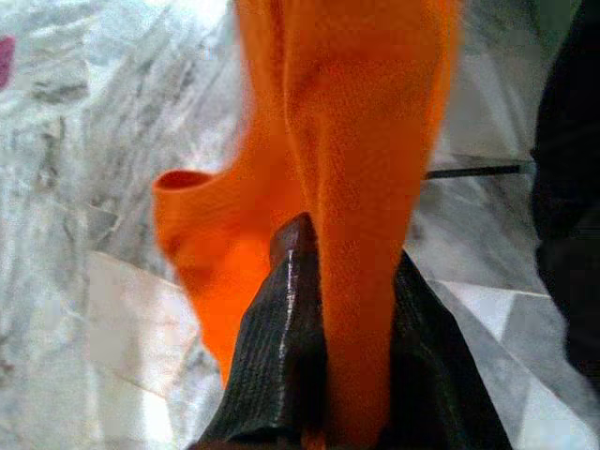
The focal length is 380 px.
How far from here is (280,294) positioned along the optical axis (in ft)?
0.205

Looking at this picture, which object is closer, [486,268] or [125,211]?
[486,268]

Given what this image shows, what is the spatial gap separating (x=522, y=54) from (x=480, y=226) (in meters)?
0.464

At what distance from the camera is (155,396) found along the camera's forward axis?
75.4cm

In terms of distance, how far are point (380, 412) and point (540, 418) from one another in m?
0.777

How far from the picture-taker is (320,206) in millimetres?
62

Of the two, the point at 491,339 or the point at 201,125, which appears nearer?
the point at 491,339

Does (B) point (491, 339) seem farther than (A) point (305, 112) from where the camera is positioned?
Yes

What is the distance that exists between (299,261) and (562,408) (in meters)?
0.799

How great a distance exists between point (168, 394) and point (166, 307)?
173mm

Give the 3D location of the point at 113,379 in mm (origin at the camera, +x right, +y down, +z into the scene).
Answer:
(-379, 324, 778)

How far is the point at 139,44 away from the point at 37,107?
34.6 cm

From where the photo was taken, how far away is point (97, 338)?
0.813 meters

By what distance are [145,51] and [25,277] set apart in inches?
28.07

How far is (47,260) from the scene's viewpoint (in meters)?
0.897

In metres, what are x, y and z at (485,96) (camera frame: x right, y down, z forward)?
(0.440, -0.296, 0.895)

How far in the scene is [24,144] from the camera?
105.2cm

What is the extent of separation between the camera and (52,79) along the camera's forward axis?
45.14 inches

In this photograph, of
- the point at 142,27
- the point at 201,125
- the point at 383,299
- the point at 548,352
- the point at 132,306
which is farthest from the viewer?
the point at 142,27

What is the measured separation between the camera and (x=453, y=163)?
2.781 ft

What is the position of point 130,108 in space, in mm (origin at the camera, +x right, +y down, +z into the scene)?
(-466, -313, 1052)

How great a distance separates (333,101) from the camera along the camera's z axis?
0.058 meters

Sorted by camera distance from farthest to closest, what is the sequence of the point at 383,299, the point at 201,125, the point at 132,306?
1. the point at 201,125
2. the point at 132,306
3. the point at 383,299
